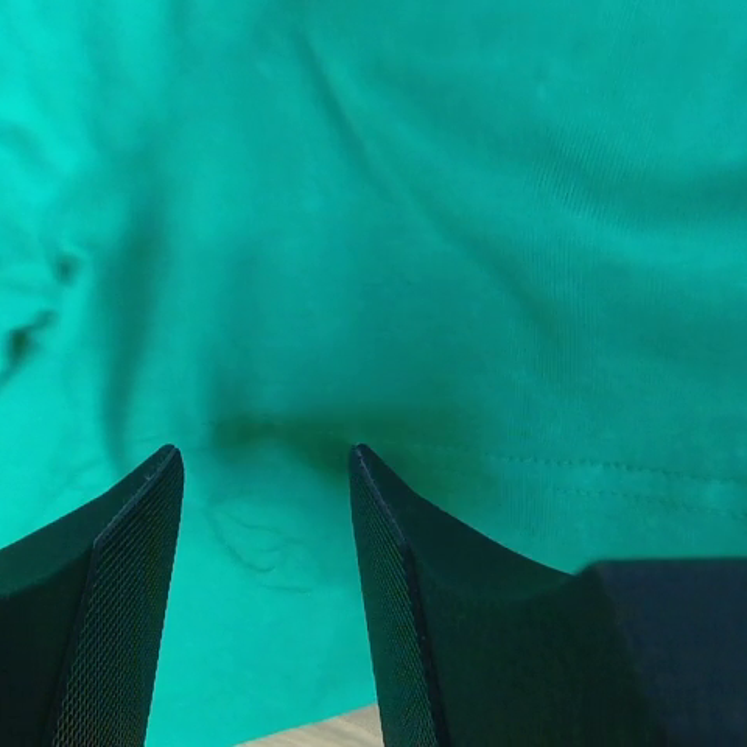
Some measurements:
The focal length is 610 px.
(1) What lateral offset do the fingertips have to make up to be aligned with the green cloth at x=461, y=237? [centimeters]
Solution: Around 4.4 cm right.
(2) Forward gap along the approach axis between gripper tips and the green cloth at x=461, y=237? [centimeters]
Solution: 2.7 cm or so.
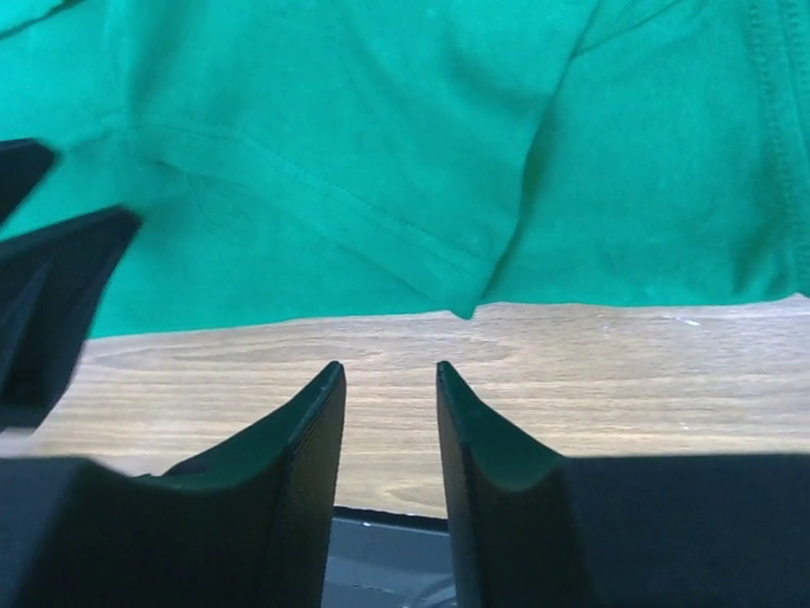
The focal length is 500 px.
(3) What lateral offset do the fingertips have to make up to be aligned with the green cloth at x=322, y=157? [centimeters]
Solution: Around 2.8 cm left.
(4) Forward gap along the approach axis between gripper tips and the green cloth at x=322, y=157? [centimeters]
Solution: 9.3 cm or so.
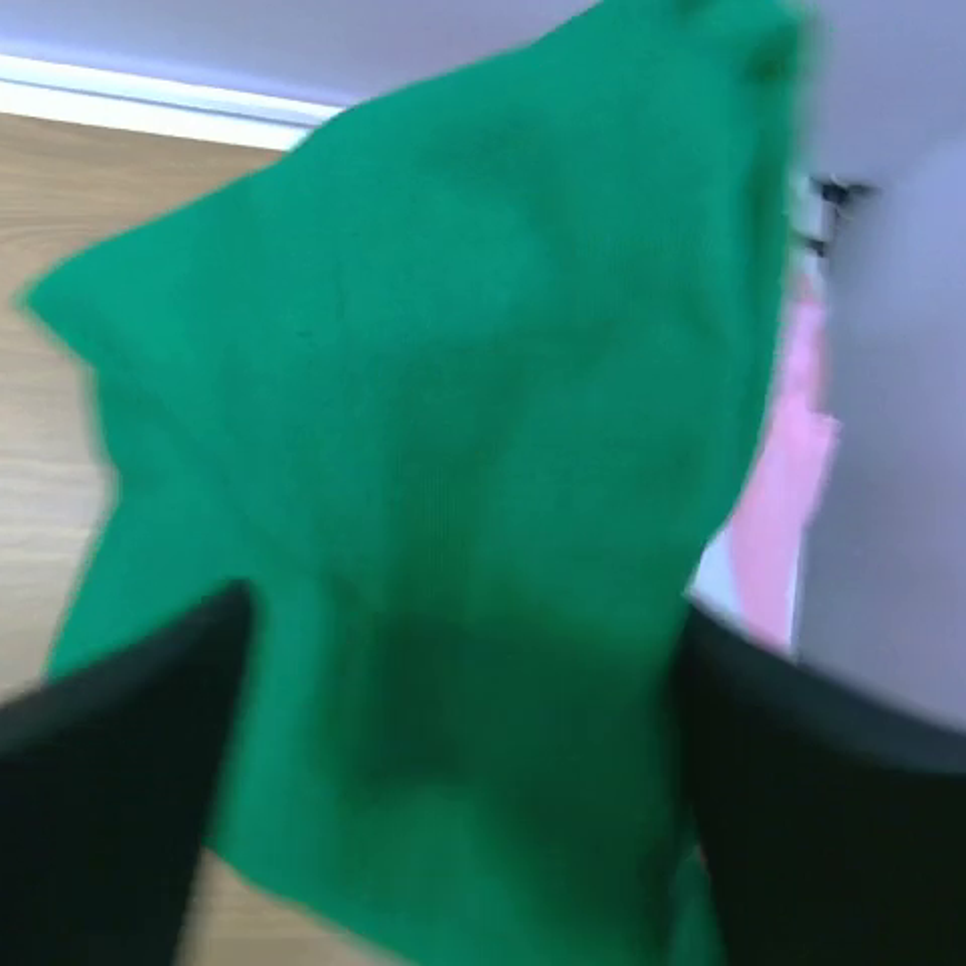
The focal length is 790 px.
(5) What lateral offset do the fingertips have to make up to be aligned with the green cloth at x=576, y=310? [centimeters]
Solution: Around 2.3 cm right.
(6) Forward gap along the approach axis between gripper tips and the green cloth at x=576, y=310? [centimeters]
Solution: 3.3 cm or so.
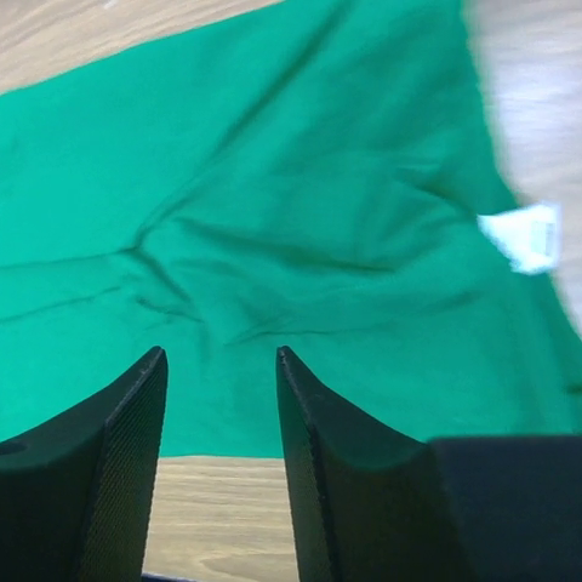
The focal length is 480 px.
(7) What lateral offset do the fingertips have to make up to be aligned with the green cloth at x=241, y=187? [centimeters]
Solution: Around 0.9 cm right.
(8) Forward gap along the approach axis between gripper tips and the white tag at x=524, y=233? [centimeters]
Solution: 7.5 cm or so.
